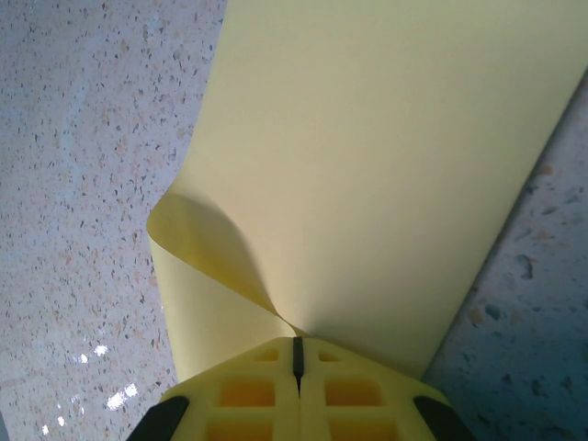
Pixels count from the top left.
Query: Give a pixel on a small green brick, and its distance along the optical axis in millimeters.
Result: not in view
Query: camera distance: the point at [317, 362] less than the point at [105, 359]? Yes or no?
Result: yes
